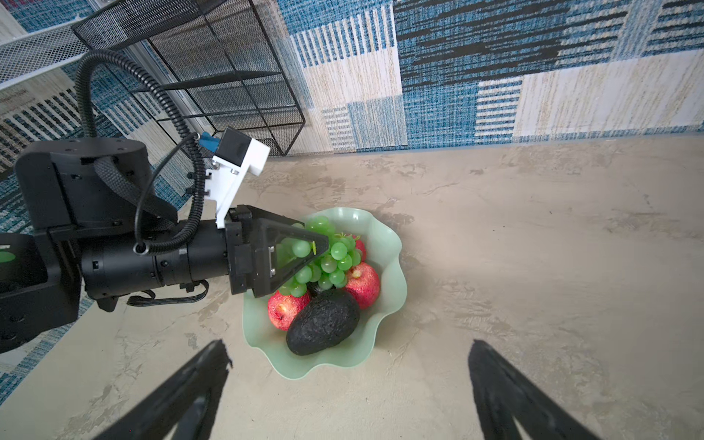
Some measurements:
For this image, determine the depth of the pale green fruit bowl near (x=389, y=244). Answer in inches. No need to be exact. Don't use digits.
=> thirteen inches
Using depth, how far is the spot at pixel (x=64, y=257) from the green grapes near (x=331, y=259) (inches)? No need to be exact. Don't use digits.
=> nine inches
i need the depth for the dark avocado near (x=323, y=322)
Answer in inches. No need to be exact. Don't use digits.
=> eleven inches
What is the depth value of the green grapes near (x=331, y=259) (inches)? No need to be exact. Don't use digits.
=> twelve inches
Roughly how much farther back than the spot at pixel (x=260, y=321) is the spot at pixel (x=175, y=326) (inches)? No need to be exact. Don't use digits.
=> four inches
